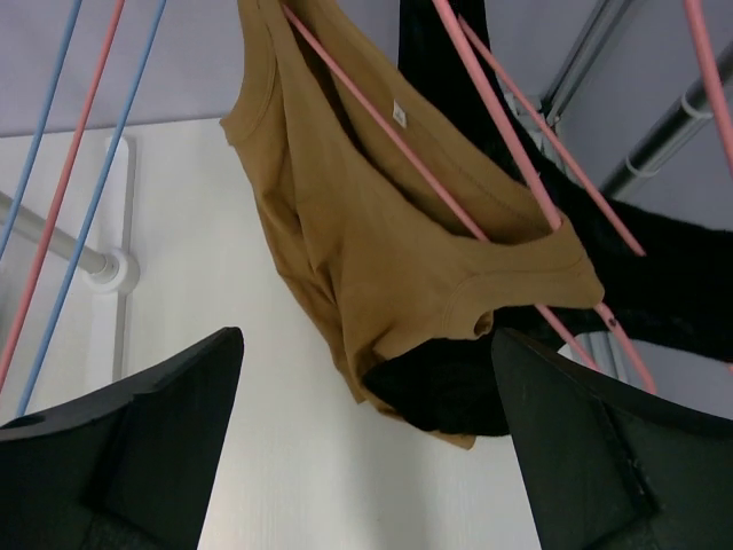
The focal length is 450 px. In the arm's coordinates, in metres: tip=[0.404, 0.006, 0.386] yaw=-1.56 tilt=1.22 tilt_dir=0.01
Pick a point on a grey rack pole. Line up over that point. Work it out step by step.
Grey rack pole: pixel (685, 115)
Spot straight below the gripper: (370, 410)
Gap right in the picture ≈ 0.179 m
Gap up in the picture ≈ 0.137 m
Picture right, in the arm's axes = (cos(yaw), sin(yaw)) = (cos(-1.56), sin(-1.56)) = (0.011, -1.000)
Picture up, in the arm's axes = (-sin(yaw), cos(yaw)) = (1.000, 0.011)
Move = gap right · picture right + gap up · picture up = 0.179 · (0.011, -1.000) + 0.137 · (1.000, 0.011) = (0.139, -0.177) m
Goal = tip + move = (0.404, 0.006) + (0.139, -0.177) = (0.543, -0.171) m
Distance to move = √(0.139² + (-0.177)²) = 0.225 m
Already lined up (within 0.02 m)? 0.225 ≥ 0.02, so no
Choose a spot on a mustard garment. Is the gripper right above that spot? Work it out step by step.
Mustard garment: pixel (387, 274)
Spot straight below the gripper: (370, 410)
Gap right in the picture ≈ 0.018 m
Gap up in the picture ≈ 0.123 m
Picture right, in the arm's axes = (cos(yaw), sin(yaw)) = (cos(-1.56), sin(-1.56)) = (0.011, -1.000)
Picture up, in the arm's axes = (-sin(yaw), cos(yaw)) = (1.000, 0.011)
Move = gap right · picture right + gap up · picture up = 0.018 · (0.011, -1.000) + 0.123 · (1.000, 0.011) = (0.123, -0.017) m
Goal = tip + move = (0.404, 0.006) + (0.123, -0.017) = (0.527, -0.011) m
Distance to move = √(0.123² + (-0.017)²) = 0.124 m
Lined up (within 0.02 m)? 0.124 ≥ 0.02, so no
